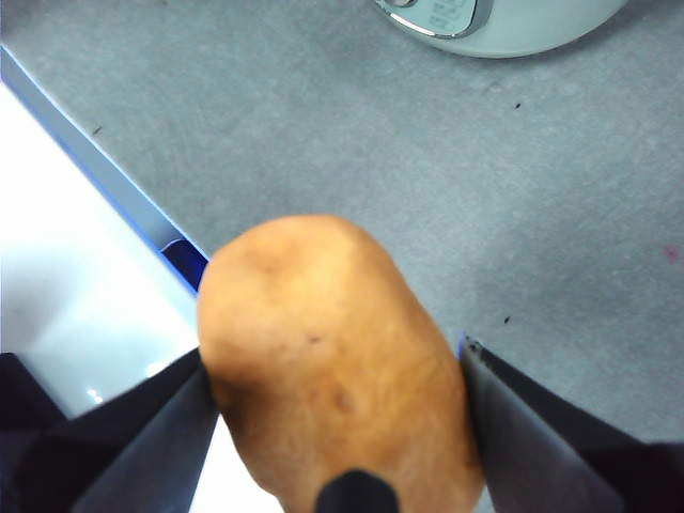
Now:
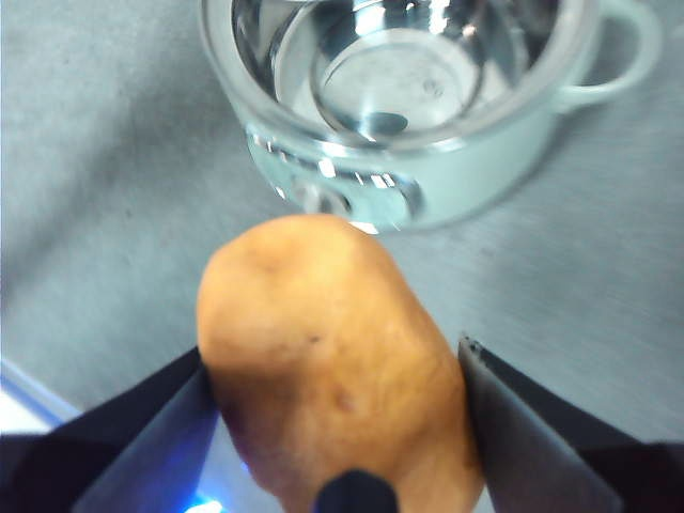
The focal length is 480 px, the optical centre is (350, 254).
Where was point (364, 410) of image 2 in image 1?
moved
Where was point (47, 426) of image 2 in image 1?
[49, 137]
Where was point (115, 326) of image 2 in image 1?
[138, 62]
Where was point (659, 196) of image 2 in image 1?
out of view
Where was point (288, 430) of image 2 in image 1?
moved
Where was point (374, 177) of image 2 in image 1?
out of view
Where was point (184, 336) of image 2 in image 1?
[205, 93]
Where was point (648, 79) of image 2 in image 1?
out of view
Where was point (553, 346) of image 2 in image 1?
[548, 206]
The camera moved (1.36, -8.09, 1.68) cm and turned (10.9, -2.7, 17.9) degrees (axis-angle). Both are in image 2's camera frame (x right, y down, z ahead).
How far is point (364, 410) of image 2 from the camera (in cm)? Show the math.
In image 1: it moved, so can't triangulate
Depth ≈ 9.2 cm
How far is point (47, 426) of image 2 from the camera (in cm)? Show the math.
In image 1: (49, 137)
Lens distortion: small
With the camera's turn undone = (49, 137) rotated by (-10.9, 2.7, -17.9) degrees = (75, 321)
Shift in y = 321 - 426 = -105 px
Pixels from centre = 321 - 254 = 67 px
Depth = (focal length × move down - pixels from centre × move ahead) / shift = (480 × (-8.09) - 67 × 1.68) / (-105) = (-3883.2 - 112.56) / (-105) = -3995.76 / (-105) = 38.1 cm
